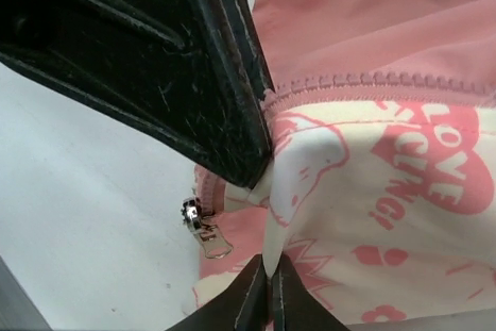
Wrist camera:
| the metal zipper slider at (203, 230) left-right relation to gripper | left |
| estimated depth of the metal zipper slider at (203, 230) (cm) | 23.0 |
